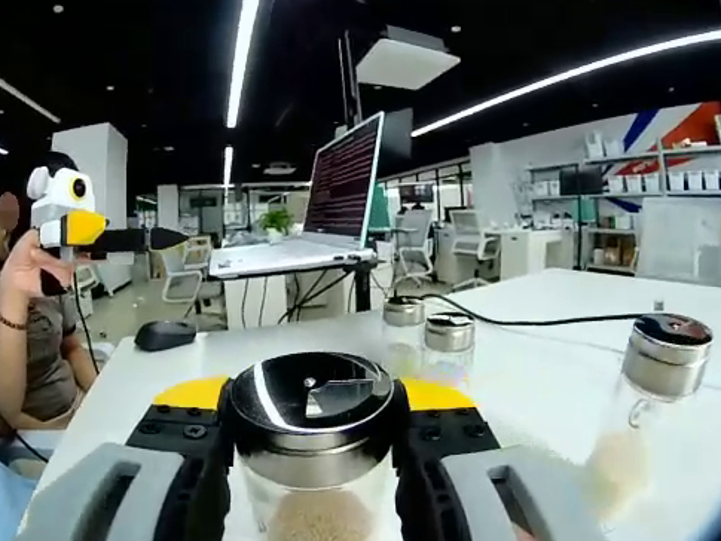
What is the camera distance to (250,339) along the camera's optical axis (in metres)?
0.453

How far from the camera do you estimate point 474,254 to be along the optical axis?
350.1cm

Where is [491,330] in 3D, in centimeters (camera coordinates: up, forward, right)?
(-9.9, 46.7, 21.1)

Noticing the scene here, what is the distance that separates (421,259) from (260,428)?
2783 mm

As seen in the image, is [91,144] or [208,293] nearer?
[208,293]

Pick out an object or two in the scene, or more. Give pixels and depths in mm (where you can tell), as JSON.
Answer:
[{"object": "clear seasoning bottle", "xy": [317, 531]}, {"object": "mouse", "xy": [164, 335], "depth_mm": 389}]

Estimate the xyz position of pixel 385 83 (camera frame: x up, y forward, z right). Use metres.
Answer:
(2.104, 3.121, 0.351)

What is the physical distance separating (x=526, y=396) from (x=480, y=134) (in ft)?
18.971

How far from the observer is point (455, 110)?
3.946 metres

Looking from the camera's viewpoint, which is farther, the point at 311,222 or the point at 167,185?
the point at 167,185

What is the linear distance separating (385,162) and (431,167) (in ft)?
13.231

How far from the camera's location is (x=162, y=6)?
1.446m

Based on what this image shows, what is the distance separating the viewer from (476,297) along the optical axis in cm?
67.1

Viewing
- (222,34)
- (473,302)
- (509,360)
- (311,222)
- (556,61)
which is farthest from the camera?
(556,61)

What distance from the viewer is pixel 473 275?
12.253ft

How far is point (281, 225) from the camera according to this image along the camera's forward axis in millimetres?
2884

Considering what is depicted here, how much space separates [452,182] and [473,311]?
17.452ft

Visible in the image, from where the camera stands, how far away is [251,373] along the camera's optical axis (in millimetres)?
104
